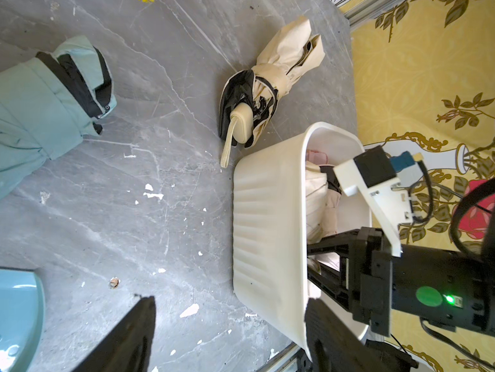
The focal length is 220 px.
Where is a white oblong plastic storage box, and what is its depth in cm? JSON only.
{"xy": [269, 252], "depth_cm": 25.0}
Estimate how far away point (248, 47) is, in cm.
37.2
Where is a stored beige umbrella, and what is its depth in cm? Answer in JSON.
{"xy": [293, 53], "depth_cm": 32.1}
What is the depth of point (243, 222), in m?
0.30
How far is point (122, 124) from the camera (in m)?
0.24
